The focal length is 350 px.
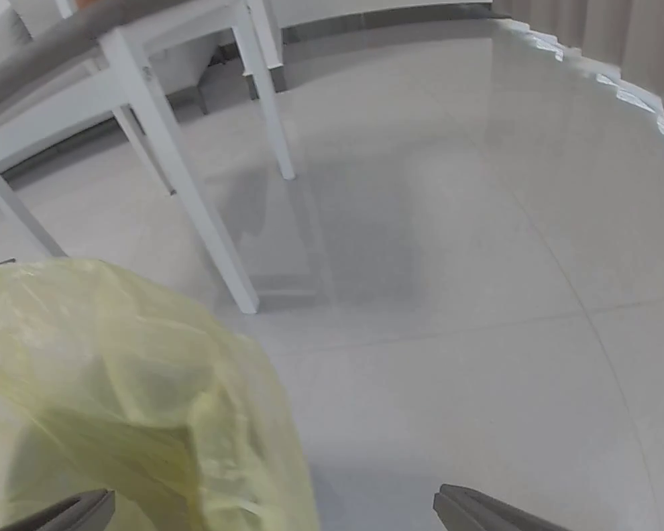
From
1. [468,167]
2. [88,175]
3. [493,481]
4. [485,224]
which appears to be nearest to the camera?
[493,481]

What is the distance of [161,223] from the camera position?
2.522 ft

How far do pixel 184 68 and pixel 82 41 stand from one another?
3.182ft

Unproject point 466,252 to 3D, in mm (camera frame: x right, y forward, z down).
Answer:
(225, 577, -25)

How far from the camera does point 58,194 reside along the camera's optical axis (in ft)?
3.473

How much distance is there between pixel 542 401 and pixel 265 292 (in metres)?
0.439

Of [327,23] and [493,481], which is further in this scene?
[327,23]

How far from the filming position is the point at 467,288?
0.527 m

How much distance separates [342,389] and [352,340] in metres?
0.077

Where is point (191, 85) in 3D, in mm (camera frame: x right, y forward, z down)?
(-469, 1109, -652)

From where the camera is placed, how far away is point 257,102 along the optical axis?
46.69 inches

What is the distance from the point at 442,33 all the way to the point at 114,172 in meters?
1.572

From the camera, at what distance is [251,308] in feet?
1.761

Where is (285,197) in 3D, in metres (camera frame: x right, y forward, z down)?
(-0.098, 0.748, -0.148)

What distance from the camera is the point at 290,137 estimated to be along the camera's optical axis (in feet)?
3.105

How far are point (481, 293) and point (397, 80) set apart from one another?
0.904 meters

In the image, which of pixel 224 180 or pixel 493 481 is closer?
pixel 493 481

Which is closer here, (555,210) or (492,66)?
(555,210)

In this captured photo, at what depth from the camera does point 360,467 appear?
0.368 m

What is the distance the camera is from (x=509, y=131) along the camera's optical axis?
0.831 metres

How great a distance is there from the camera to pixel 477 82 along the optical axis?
42.03 inches

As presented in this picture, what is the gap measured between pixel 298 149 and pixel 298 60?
85.8 cm

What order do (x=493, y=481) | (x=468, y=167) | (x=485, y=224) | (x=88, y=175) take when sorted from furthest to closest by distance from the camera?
(x=88, y=175) → (x=468, y=167) → (x=485, y=224) → (x=493, y=481)
